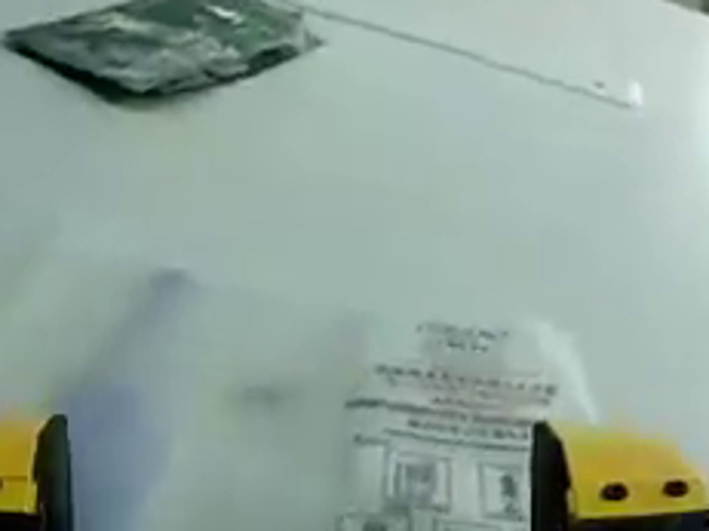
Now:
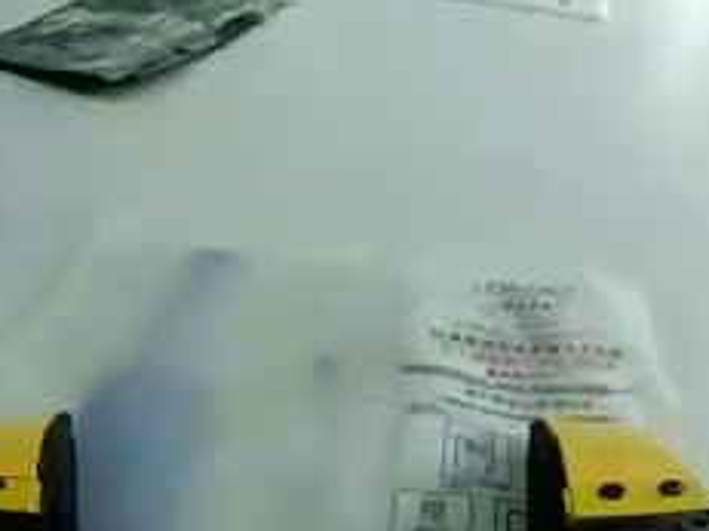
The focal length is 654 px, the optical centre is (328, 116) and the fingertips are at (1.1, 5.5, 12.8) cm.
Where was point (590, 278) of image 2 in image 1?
[530, 326]
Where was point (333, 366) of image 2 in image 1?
[278, 403]
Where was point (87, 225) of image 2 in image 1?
[85, 227]
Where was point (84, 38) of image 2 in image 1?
[117, 44]
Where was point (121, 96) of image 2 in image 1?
[143, 108]
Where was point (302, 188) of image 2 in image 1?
[294, 228]
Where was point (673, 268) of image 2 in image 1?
[662, 350]
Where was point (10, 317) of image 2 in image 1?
out of view
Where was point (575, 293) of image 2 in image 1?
[512, 337]
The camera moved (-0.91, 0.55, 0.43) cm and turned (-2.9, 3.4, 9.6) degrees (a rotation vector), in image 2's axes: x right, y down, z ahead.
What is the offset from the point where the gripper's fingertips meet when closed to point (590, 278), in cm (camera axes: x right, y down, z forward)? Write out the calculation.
Match in image 1: (530, 326)
Lens distortion: too large to triangulate
Estimated depth ≈ 17.5 cm
Right of the camera ≈ 7.6 cm
Down from the camera ≈ 4.7 cm
From the fingertips = (right, down, depth) - fingertips = (7.6, 4.7, 17.5) - (1.1, 5.5, 12.8) = (6.5, -0.8, 4.7) cm
Between the fingers? no
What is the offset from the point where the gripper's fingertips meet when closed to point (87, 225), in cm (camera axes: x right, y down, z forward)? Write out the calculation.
Match in image 1: (85, 227)
Lens distortion: large, but it has little effect on this depth
Corrected for the turn = (85, 227) rotated by (2.9, -3.4, -9.6) degrees = (62, 238)
Parallax in x = 62 - 87 = -25 px
Pixels from centre = 62 - 328 = -266 px
Depth = (focal length × move right - pixels from centre × move ahead) / parallax = (654 × (-0.91) - (-266) × 0.43) / (-25) = (-595.14 - (-114.38)) / (-25) = -480.76 / (-25) = 19.2 cm
Right of the camera ≈ -7.5 cm
Down from the camera ≈ 3.4 cm
From the fingertips = (right, down, depth) - fingertips = (-7.5, 3.4, 19.2) - (1.1, 5.5, 12.8) = (-8.6, -2.1, 6.4) cm
Between the fingers? no
